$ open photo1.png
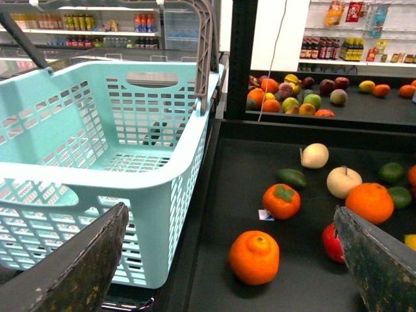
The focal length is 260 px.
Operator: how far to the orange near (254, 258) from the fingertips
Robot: 15.0 inches.
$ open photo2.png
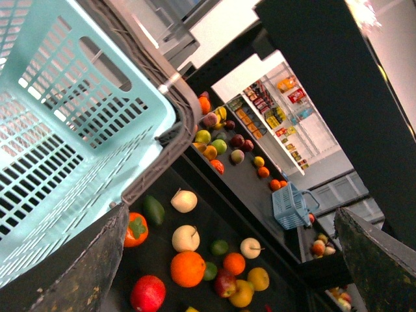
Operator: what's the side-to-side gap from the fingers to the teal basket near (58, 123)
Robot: Left 10.5 inches.
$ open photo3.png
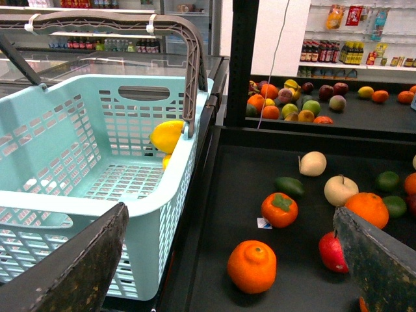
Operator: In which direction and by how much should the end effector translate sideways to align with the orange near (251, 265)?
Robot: Right 2.7 inches.
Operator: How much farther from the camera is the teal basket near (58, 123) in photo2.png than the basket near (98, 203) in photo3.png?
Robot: 10.4 inches.
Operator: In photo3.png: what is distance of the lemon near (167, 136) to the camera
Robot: 18.8 inches.
